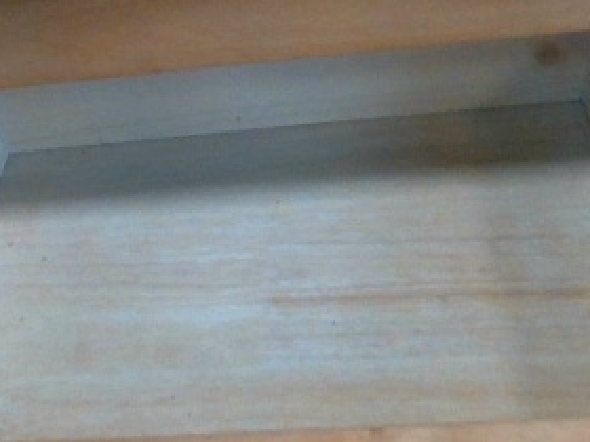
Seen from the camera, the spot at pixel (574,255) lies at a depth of 402 millimetres.
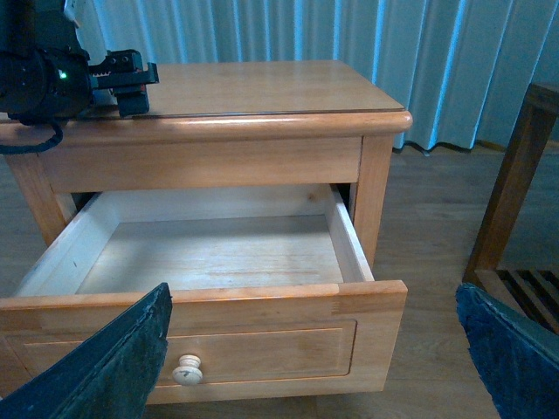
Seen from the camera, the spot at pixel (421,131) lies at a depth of 1652 millimetres.
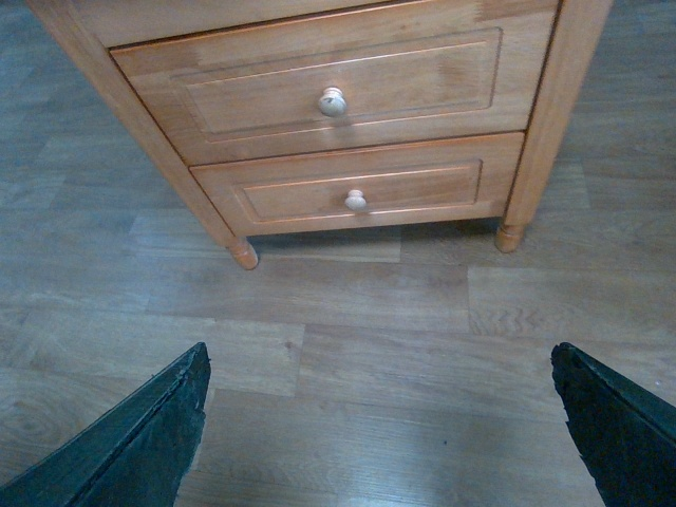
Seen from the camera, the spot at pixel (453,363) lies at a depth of 576 millimetres.
